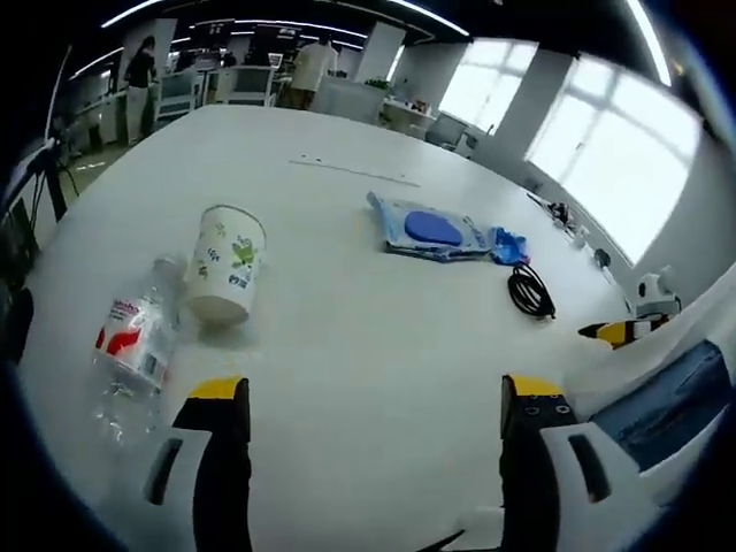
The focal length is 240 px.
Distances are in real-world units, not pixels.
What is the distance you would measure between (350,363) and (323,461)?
0.087 metres

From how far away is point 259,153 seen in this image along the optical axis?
0.415 metres

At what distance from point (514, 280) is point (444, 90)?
4.816 meters

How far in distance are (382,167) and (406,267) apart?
0.342m

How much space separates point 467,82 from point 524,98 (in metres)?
1.502

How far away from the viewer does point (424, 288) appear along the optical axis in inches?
11.62

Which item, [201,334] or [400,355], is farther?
[400,355]

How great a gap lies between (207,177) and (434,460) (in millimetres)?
477

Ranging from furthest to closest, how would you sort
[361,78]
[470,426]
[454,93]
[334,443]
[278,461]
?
[361,78] → [454,93] → [470,426] → [334,443] → [278,461]

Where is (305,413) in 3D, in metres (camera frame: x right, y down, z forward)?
(-0.052, 0.104, 0.153)

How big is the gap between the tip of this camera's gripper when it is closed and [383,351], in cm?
9.3

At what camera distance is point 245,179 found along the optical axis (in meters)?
0.332

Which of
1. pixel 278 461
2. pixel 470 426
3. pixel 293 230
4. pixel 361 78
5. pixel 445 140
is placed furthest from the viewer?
pixel 361 78

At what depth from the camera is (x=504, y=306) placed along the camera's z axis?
327 millimetres

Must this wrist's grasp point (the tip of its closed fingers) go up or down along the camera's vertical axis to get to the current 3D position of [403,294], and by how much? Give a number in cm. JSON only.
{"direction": "up", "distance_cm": 2.6}

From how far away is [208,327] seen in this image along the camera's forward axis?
0.549 feet

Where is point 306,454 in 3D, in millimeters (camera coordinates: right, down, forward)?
(-49, 128, 131)

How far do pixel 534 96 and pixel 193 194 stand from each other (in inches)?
133.90

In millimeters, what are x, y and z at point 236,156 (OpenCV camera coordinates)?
(-274, -228, 380)

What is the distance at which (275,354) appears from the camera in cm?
17.8

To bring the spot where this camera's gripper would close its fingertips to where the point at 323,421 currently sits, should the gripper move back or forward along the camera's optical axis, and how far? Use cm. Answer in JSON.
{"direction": "forward", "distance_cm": 2.9}

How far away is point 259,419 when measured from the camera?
137 mm

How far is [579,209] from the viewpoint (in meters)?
1.662

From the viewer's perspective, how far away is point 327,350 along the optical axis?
7.76 inches

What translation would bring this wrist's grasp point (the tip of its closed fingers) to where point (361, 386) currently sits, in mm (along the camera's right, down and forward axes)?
(-9, 43, 60)

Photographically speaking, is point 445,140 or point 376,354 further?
point 445,140

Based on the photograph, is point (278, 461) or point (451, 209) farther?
point (451, 209)
